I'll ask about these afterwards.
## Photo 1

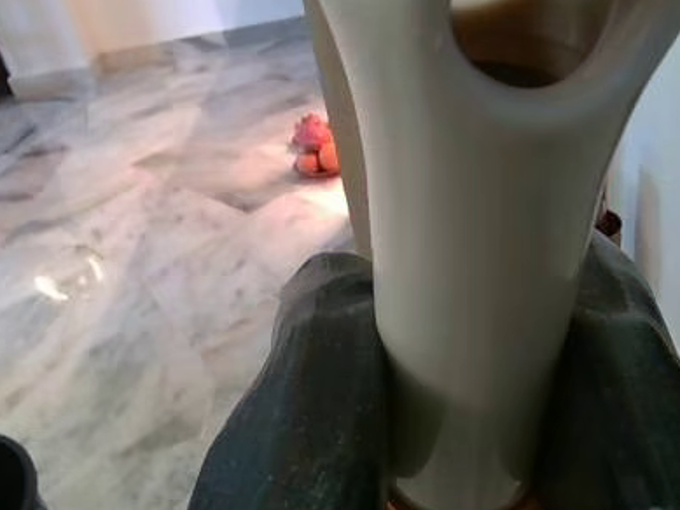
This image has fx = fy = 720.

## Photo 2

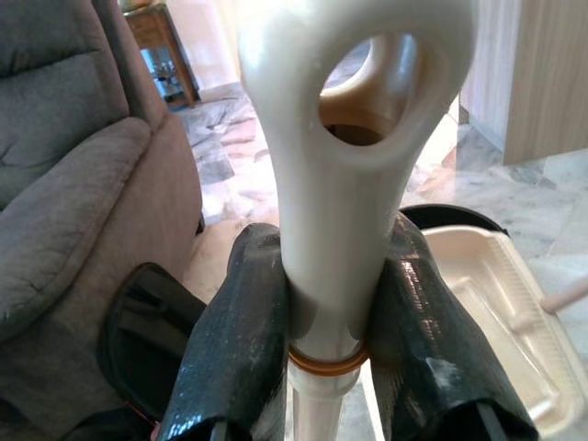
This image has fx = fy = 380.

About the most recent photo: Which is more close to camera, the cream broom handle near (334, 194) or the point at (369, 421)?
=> the cream broom handle near (334, 194)
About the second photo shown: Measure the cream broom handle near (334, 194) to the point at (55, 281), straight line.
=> approximately 66 cm
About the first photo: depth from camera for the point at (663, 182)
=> approximately 94 cm
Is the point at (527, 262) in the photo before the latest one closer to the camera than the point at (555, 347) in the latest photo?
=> yes
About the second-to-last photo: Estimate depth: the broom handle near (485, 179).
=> approximately 6 cm
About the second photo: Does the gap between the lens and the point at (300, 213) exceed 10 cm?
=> no
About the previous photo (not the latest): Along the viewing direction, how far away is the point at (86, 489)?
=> approximately 115 cm
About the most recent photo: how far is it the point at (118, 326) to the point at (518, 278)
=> approximately 66 cm
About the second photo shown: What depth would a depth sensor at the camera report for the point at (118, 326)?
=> approximately 68 cm
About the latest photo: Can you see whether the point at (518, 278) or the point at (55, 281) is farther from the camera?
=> the point at (55, 281)
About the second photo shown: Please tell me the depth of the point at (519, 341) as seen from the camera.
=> approximately 46 cm
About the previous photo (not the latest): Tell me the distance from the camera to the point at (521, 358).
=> approximately 7 cm
